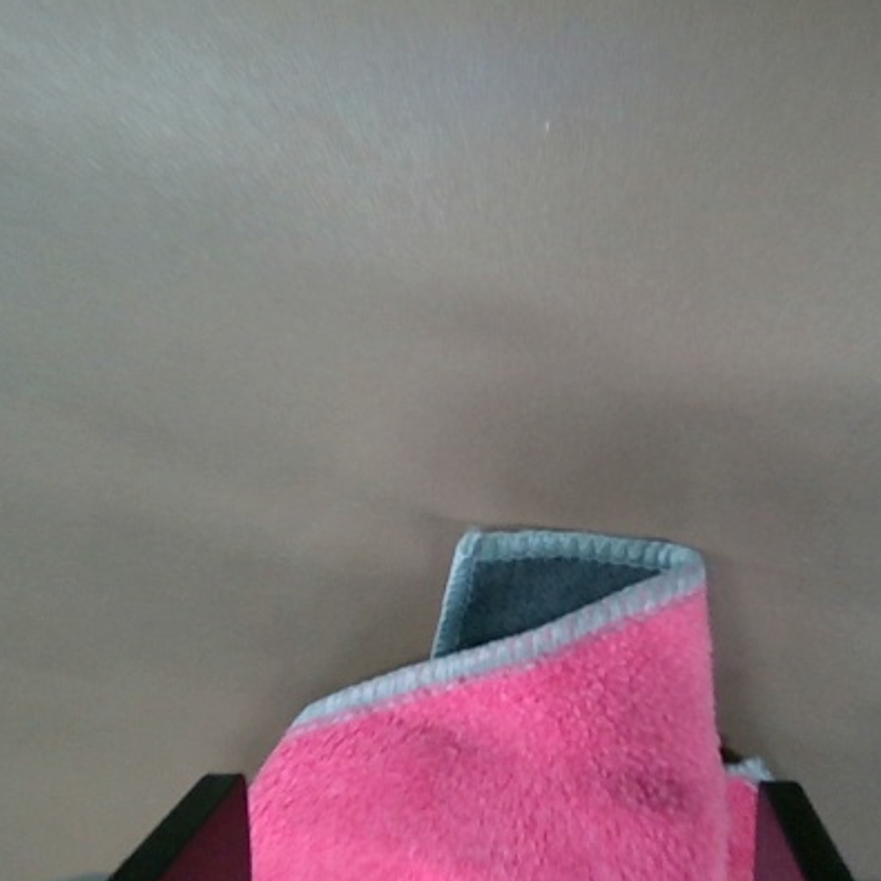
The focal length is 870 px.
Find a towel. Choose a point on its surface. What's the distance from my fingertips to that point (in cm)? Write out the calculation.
Where the fingertips would meet: pixel (510, 797), depth ~ 16.4 cm
Towel: pixel (500, 826), depth ~ 18.5 cm
Forward = object depth - fingertip depth = 18.5 - 16.4 = 2.1 cm
Right of the fingertips ~ -0.4 cm
Down from the fingertips ~ 1.4 cm
Distance = sqrt(forward**2 + right**2 + down**2) = sqrt(2.1**2 + (-0.4)**2 + 1.4**2) = 2.6 cm
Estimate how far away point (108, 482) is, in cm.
20.2
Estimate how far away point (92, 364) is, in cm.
19.6
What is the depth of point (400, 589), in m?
0.206
